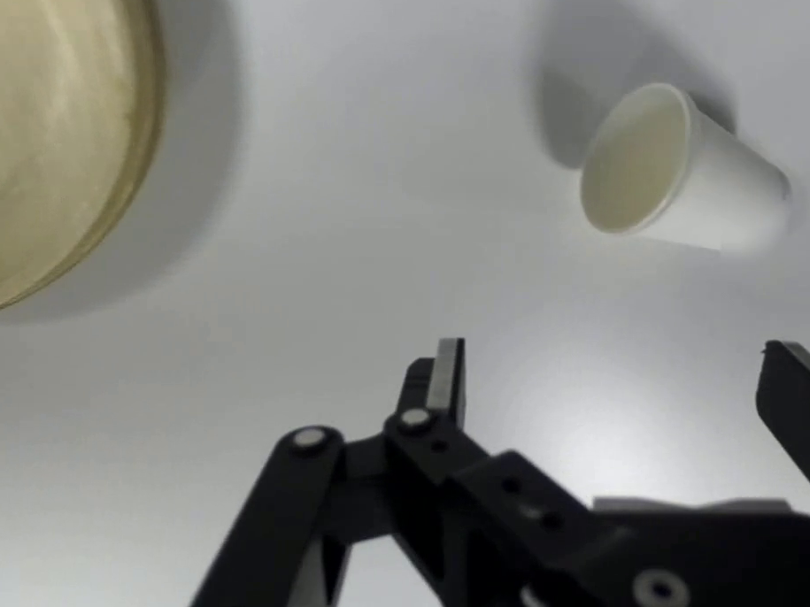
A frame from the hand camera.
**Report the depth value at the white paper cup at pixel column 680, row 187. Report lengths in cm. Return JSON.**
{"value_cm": 28.3}

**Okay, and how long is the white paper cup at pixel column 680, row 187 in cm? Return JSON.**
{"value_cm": 11.2}

